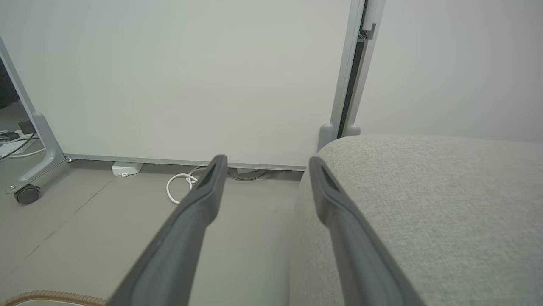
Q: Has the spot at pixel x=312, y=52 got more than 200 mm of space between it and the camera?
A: yes
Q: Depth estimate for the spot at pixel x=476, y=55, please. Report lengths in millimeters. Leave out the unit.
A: 486
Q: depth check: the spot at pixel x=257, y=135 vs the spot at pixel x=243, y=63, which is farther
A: spot at pixel x=257, y=135
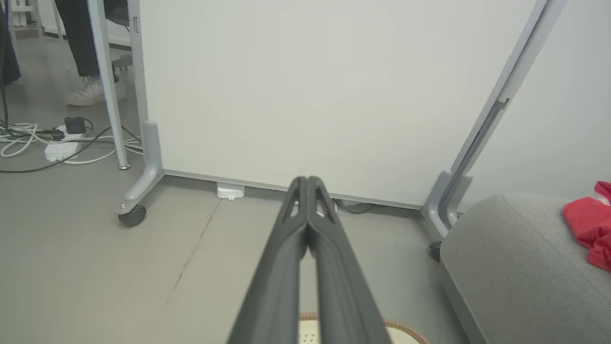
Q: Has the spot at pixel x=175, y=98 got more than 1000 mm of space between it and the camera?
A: no
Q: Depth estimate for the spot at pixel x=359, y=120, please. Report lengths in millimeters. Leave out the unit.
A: 735
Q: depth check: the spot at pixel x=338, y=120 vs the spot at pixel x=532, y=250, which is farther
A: spot at pixel x=338, y=120
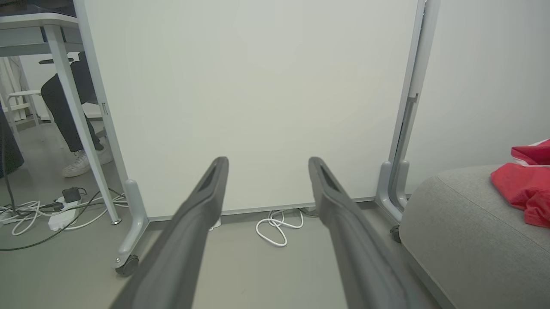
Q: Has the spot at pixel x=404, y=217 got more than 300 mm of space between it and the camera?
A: yes
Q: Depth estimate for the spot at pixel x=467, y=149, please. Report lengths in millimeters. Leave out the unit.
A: 852
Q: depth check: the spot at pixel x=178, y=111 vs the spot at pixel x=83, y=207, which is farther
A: spot at pixel x=83, y=207
